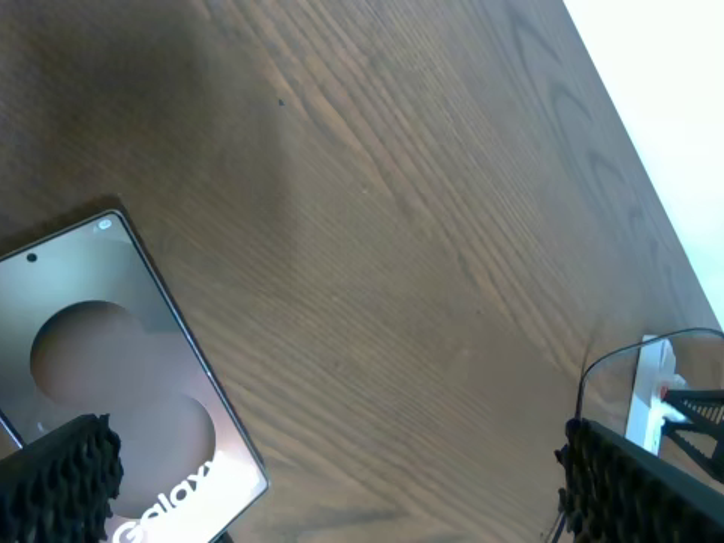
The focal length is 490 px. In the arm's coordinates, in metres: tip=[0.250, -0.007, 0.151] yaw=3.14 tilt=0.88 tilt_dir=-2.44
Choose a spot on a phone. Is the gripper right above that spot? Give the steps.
Phone: at (56, 323)
Where the gripper would land: (100, 365)
Offset right in the image: about -0.019 m
Offset up in the image: about 0.019 m
Image right, in the arm's axes = (cos(yaw), sin(yaw)) = (cos(3.14), sin(3.14)) = (-1.000, 0.002)
Image up, in the arm's axes = (-sin(yaw), cos(yaw)) = (-0.002, -1.000)
Move = offset right * image right + offset up * image up = -0.019 * (-1.000, 0.002) + 0.019 * (-0.002, -1.000) = (0.019, -0.019) m
Goal = tip + move = (0.250, -0.007) + (0.019, -0.019) = (0.269, -0.026) m
Length of the move = sqrt(0.019^2 + (-0.019)^2) = 0.027 m
Lined up (within 0.02 m)? 0.027 >= 0.02, so no
